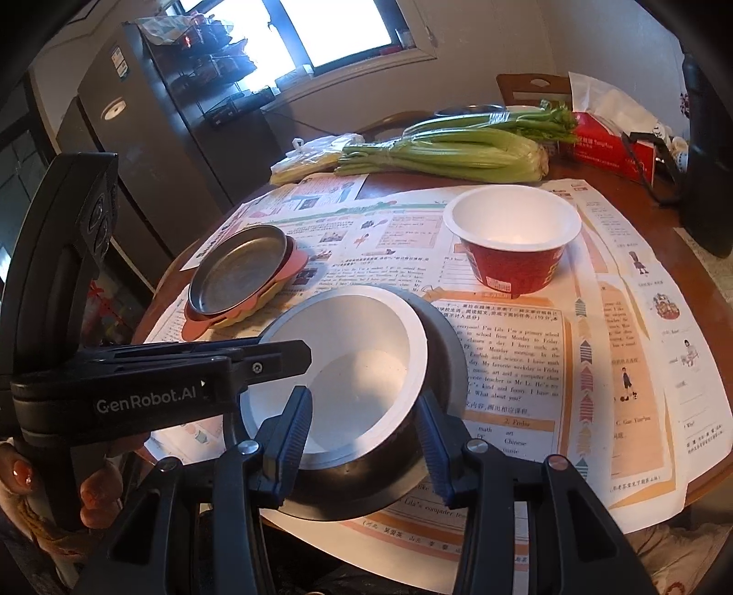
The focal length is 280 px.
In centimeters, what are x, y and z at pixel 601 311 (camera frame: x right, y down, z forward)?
(17.9, -0.7, 15.5)

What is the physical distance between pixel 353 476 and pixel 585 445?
0.13 m

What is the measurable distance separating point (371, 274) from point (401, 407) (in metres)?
0.17

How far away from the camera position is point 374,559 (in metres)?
0.11

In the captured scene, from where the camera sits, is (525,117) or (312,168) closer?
(525,117)

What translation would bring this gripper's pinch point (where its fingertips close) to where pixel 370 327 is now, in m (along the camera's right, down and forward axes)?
(0.003, -0.032, 0.048)

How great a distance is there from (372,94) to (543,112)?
1155 millimetres

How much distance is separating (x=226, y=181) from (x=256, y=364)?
1125mm

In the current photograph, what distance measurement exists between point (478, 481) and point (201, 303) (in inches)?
13.22

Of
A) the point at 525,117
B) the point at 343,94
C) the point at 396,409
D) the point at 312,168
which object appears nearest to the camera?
the point at 396,409

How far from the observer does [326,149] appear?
556 mm

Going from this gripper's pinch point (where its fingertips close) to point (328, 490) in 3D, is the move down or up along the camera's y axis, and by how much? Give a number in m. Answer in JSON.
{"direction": "down", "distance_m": 0.038}

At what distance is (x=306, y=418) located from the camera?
105mm

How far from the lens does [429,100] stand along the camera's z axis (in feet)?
3.35

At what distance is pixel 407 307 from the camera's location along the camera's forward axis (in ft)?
0.48

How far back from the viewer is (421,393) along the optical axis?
0.370ft

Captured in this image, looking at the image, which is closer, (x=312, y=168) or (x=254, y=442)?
(x=254, y=442)

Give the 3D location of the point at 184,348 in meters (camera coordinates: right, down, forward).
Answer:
(-0.107, 0.017, 0.144)

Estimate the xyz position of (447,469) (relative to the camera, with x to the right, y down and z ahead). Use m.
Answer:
(0.024, 0.043, 0.071)

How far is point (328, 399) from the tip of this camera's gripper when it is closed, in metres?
0.06

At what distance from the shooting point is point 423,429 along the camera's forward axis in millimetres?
97

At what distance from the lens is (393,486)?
10.3 cm

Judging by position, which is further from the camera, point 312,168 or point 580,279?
point 312,168

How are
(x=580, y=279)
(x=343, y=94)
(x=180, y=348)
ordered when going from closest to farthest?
(x=180, y=348) < (x=580, y=279) < (x=343, y=94)

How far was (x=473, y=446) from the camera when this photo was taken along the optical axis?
7.5 cm

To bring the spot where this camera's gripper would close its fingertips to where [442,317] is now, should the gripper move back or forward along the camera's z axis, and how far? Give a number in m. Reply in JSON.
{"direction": "forward", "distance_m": 0.025}

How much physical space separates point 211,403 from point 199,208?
1.14 metres
